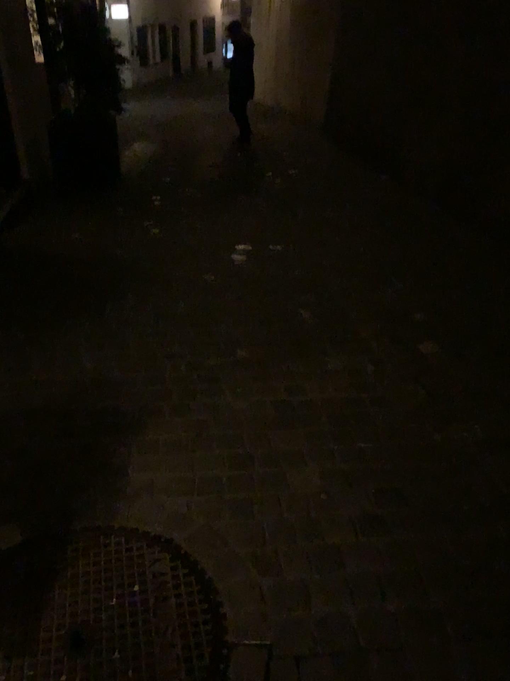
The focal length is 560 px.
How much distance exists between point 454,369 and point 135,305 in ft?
5.50

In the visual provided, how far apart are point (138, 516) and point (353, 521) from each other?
26.2 inches

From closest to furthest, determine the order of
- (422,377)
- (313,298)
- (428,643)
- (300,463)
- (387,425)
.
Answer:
(428,643), (300,463), (387,425), (422,377), (313,298)

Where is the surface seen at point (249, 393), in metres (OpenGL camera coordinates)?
(-0.02, -0.25, -2.36)

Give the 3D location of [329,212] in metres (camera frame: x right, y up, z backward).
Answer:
(0.63, 1.01, -4.74)

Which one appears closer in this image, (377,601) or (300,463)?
(377,601)

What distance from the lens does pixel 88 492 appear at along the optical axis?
1.82 metres

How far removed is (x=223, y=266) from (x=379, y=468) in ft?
6.81

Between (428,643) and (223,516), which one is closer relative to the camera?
(428,643)

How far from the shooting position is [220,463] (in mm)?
1970

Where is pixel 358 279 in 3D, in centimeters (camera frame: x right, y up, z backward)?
(66, 34, -357)

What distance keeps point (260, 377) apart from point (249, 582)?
3.45 ft

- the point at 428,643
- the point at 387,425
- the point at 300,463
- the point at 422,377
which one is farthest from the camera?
the point at 422,377

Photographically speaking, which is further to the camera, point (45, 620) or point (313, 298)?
point (313, 298)

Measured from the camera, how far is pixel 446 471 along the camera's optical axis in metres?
1.97

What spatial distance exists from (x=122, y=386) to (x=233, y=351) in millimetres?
567

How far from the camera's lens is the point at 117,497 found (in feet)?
5.93

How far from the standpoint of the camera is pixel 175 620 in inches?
56.7

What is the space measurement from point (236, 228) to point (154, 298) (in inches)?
56.1

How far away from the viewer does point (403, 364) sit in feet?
8.59

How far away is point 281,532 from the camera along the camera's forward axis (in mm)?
1702

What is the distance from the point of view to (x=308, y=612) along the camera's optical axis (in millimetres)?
1469

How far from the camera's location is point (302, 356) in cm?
266
